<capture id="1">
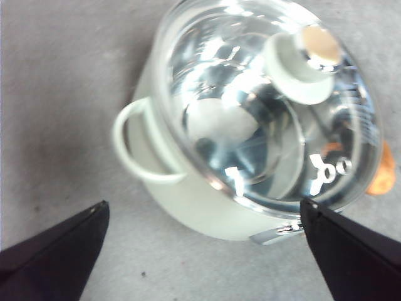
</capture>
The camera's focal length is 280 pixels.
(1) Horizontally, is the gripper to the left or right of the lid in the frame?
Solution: Left.
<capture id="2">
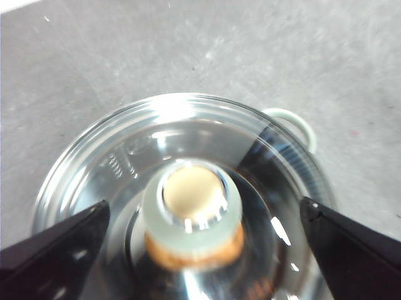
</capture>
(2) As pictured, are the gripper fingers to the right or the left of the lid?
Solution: Right.
